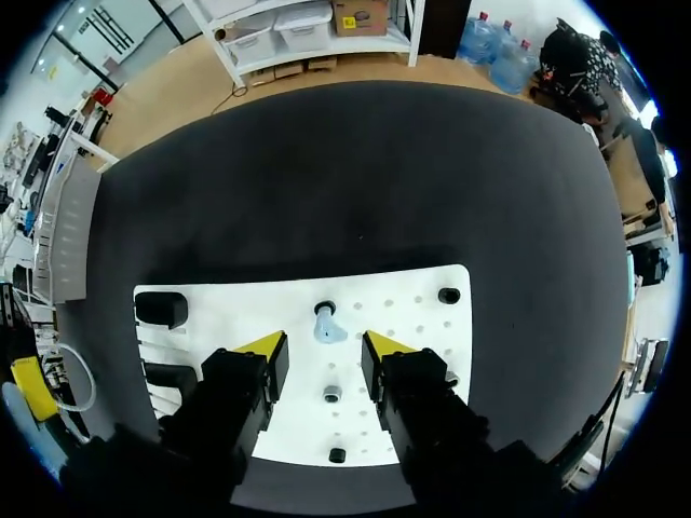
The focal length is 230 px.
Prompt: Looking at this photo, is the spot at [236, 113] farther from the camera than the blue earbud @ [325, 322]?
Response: yes

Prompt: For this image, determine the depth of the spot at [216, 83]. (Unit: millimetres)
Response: 1210 mm

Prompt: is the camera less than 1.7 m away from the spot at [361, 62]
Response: yes

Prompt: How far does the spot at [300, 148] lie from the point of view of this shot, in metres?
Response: 0.175 m

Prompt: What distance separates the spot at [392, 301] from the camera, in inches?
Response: 5.5 in

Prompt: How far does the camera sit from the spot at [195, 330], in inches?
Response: 6.0 in

